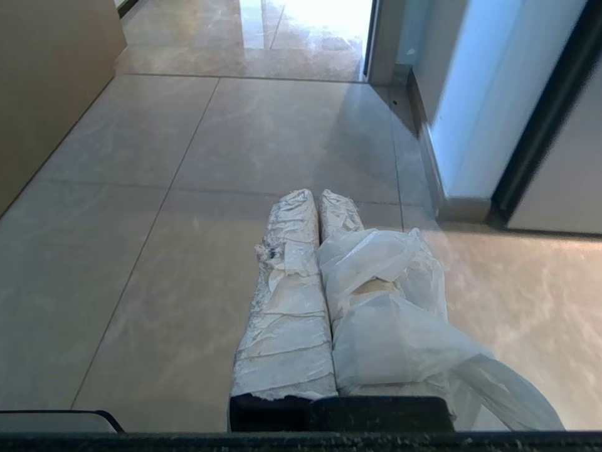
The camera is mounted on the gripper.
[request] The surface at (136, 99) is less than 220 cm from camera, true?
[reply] yes
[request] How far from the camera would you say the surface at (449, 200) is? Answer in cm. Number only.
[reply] 99.2
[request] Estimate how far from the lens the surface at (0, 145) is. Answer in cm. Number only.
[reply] 98.6
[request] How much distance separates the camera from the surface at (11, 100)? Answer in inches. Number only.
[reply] 40.0
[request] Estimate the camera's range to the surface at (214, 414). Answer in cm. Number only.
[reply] 70.3
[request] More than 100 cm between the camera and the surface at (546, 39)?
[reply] no
